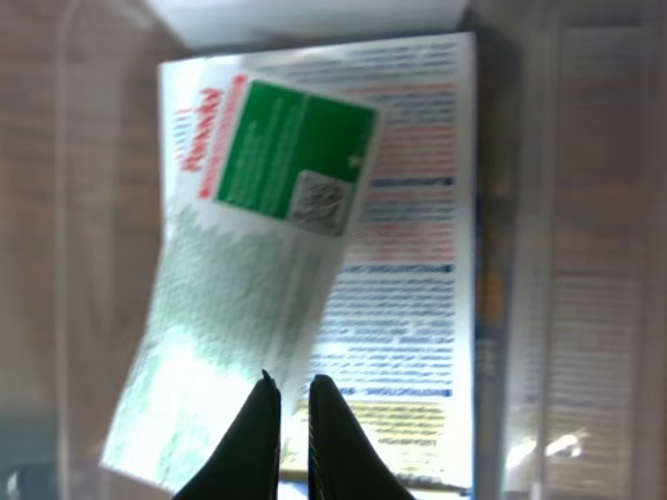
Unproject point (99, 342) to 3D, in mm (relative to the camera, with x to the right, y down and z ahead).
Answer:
(-100, 40, 184)

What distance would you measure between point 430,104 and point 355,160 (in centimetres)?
3.4

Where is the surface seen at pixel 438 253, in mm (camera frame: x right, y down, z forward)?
(31, 1, 139)

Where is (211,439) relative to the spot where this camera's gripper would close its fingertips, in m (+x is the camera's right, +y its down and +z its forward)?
(-0.024, 0.016, 0.024)

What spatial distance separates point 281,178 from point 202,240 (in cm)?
2.7

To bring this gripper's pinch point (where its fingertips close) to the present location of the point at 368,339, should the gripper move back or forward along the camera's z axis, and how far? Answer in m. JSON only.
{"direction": "forward", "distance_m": 0.048}

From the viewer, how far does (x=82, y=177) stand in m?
0.18

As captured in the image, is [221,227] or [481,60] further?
[481,60]

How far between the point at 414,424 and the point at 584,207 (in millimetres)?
96

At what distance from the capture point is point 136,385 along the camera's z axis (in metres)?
0.12

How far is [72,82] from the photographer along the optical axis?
0.18 metres

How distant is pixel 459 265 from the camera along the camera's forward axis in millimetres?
138

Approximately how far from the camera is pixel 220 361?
0.12 metres

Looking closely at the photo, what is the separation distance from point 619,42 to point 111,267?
206 mm

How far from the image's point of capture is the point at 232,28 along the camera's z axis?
170 millimetres

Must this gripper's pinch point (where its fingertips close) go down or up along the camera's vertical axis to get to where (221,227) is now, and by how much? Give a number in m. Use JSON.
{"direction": "up", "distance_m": 0.041}

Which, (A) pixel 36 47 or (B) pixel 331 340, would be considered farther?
(A) pixel 36 47

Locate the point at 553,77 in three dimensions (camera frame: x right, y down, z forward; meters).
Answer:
(0.076, -0.060, 0.163)

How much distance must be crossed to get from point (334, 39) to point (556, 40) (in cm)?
7.7

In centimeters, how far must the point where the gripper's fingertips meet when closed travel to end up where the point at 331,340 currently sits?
5.0

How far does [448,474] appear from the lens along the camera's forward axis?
0.14 m

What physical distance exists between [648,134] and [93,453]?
0.25m

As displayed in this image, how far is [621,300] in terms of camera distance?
16.6 cm

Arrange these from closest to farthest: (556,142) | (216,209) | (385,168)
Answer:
(216,209)
(385,168)
(556,142)

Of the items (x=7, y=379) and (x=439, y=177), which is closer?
(x=439, y=177)

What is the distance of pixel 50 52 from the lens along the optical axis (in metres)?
0.18

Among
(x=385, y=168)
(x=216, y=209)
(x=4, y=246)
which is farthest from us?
(x=4, y=246)
